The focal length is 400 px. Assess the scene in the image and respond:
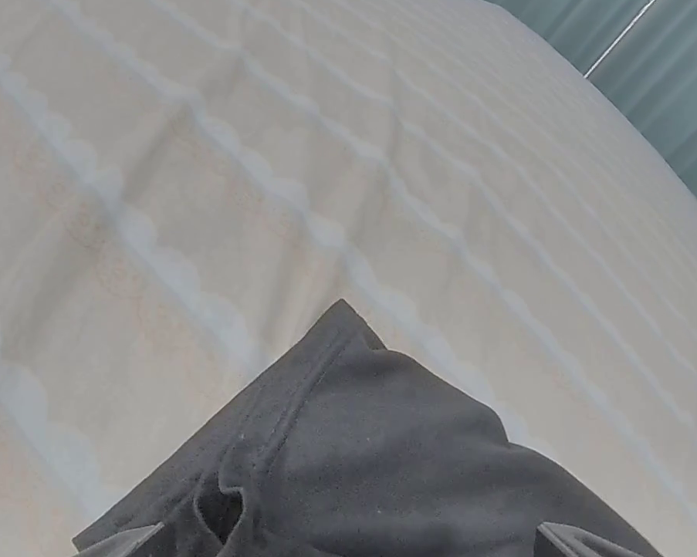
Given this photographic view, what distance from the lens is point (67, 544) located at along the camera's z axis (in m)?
0.091

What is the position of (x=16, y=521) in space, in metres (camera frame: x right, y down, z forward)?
(-0.105, 0.071, 0.088)

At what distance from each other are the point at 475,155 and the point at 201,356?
286mm

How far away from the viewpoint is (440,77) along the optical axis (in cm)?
41.6

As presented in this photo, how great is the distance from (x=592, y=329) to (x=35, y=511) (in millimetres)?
334

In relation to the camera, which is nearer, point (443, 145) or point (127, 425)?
point (127, 425)

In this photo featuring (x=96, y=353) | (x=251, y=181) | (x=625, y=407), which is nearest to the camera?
(x=96, y=353)

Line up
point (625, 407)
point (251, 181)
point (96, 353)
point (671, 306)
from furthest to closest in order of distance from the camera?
point (671, 306) > point (625, 407) > point (251, 181) > point (96, 353)

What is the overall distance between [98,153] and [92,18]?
16.4 cm

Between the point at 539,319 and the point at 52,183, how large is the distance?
0.927 ft

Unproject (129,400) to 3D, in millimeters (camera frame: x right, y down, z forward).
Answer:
(-78, 41, 126)

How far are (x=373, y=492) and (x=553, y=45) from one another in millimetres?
1644

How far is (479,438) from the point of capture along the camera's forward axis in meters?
0.161

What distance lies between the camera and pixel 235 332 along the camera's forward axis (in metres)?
0.157

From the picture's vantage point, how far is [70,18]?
0.777 ft

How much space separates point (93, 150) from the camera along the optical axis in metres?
0.177

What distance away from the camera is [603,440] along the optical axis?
211mm

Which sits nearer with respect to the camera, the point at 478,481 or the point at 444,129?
the point at 478,481

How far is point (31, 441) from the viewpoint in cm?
10.4

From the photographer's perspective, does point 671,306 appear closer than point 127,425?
No

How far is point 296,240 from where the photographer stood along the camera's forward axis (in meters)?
0.198

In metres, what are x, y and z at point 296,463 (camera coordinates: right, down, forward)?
(-0.019, 0.065, 0.131)

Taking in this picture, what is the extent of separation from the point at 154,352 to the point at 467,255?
188 millimetres
